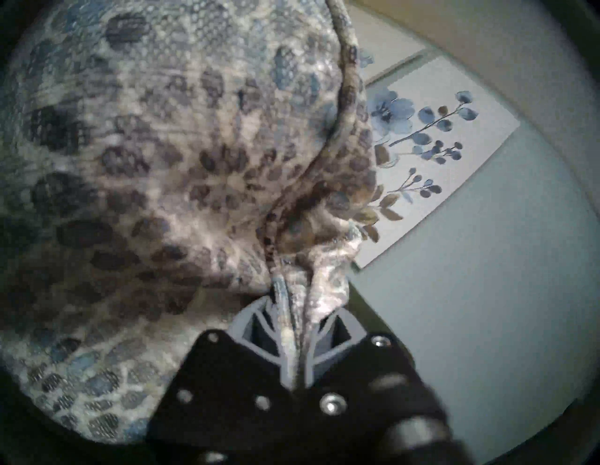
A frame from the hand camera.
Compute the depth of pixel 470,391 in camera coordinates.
Looks like 0.729 meters.

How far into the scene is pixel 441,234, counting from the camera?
Around 0.900 meters.

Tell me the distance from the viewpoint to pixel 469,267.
Pixel 469,267 sits about 0.855 meters away.

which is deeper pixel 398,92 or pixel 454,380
Pixel 398,92 is the more distant one.

